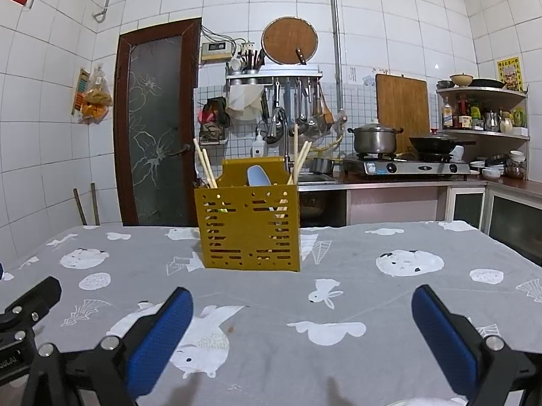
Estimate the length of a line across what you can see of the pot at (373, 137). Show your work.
Actual span ≈ 17.1 cm
Edge pixels: (375, 122), (376, 154)
Span in the image = √((376 − 375)² + (154 − 122)²) = 32 px
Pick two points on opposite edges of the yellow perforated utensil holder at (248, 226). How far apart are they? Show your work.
Actual span ≈ 15.2 cm
Edge pixels: (197, 217), (299, 213)
Span in the image = √((299 − 197)² + (217 − 213)²) = 102 px
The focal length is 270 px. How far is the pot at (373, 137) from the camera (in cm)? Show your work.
Depth = focal length × actual span ÷ span in the image = 270 × 17.1 ÷ 32 = 144.3 cm
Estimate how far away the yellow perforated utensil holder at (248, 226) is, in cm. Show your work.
Depth = focal length × actual span ÷ span in the image = 270 × 15.2 ÷ 102 = 40.2 cm
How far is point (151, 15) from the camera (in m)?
1.30
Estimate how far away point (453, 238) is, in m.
0.47
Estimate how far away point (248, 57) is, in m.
1.45
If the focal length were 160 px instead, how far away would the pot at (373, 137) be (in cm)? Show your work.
Depth = focal length × actual span ÷ span in the image = 160 × 17.1 ÷ 32 = 85.5 cm
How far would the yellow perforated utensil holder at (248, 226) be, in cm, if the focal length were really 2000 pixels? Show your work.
Depth = focal length × actual span ÷ span in the image = 2000 × 15.2 ÷ 102 = 298.0 cm
